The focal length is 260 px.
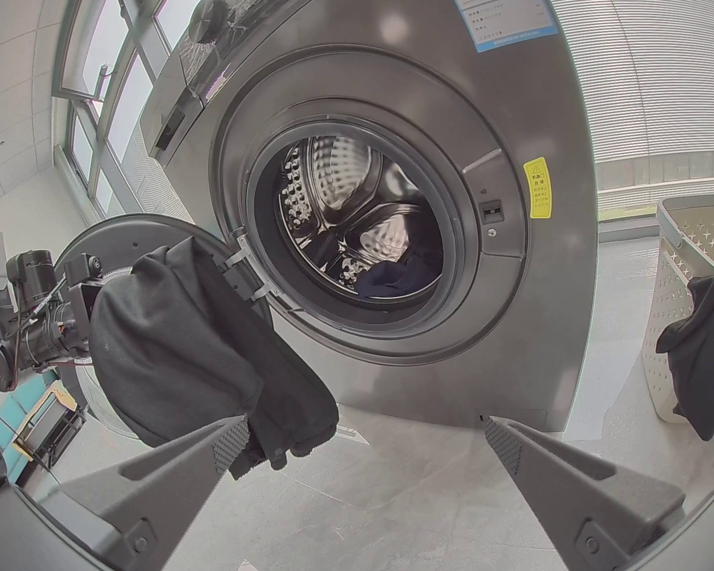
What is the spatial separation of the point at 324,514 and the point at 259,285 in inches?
20.11

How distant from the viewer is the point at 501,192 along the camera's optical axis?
0.207m

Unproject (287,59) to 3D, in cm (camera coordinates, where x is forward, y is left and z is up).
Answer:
(20.2, 7.0, 22.8)

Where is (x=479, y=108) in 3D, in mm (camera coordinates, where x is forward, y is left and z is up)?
(170, -98, 145)

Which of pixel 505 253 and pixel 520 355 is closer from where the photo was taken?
pixel 505 253

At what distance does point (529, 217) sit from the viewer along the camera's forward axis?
0.664 feet

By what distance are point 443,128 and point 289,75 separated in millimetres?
167

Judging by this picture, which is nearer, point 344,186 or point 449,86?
point 449,86

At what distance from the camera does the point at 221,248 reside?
39.9 centimetres

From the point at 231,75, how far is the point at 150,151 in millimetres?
263

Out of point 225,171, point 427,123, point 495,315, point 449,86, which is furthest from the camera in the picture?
point 225,171

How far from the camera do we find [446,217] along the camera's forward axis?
0.803ft

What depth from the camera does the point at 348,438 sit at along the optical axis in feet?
1.932

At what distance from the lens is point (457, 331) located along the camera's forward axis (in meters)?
0.333

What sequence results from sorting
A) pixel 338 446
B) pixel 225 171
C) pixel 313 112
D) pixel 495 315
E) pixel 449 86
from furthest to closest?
1. pixel 338 446
2. pixel 225 171
3. pixel 495 315
4. pixel 313 112
5. pixel 449 86

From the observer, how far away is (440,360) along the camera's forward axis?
376mm

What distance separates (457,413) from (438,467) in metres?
0.126

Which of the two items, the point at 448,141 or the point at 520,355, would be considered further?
the point at 520,355

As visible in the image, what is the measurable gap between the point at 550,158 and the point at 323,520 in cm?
70.3

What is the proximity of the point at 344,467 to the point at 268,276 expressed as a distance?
0.470 m

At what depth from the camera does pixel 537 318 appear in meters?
0.258

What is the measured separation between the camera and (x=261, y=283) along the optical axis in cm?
45.8

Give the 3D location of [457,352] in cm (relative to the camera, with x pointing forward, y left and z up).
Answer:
(35.3, -14.7, -9.9)
